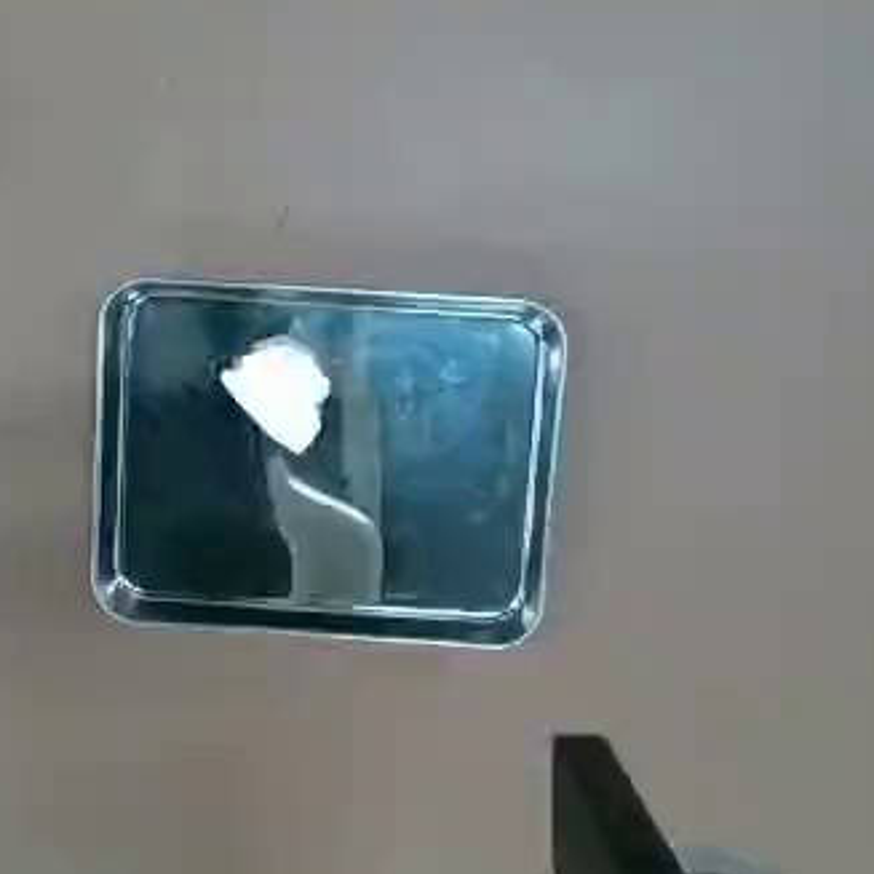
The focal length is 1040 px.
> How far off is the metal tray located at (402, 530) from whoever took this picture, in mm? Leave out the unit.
608
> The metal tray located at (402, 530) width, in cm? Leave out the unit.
27
